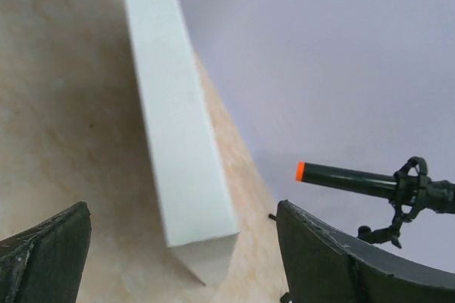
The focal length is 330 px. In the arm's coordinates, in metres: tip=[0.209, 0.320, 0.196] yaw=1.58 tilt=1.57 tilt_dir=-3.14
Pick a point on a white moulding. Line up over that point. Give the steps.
White moulding: at (196, 203)
Spot straight below the gripper: (184, 208)
Offset right in the picture ≈ -0.010 m, ignoring height (the point only appears right of the landing spot because of the viewpoint)
Offset up in the picture ≈ -0.009 m
Picture right, in the arm's axes = (cos(yaw), sin(yaw)) = (cos(1.58), sin(1.58)) = (-0.009, 1.000)
Picture up, in the arm's axes = (-sin(yaw), cos(yaw)) = (-1.000, -0.009)
Move = offset right × picture right + offset up × picture up = -0.010 × (-0.009, 1.000) + (-0.009) × (-1.000, -0.009) = (0.009, -0.010) m
Target = tip + move = (0.209, 0.320) + (0.009, -0.010) = (0.218, 0.310) m
Distance to move = √(0.009² + (-0.010)²) = 0.013 m
Lined up already (within 0.02 m)? 0.013 < 0.02, so yes
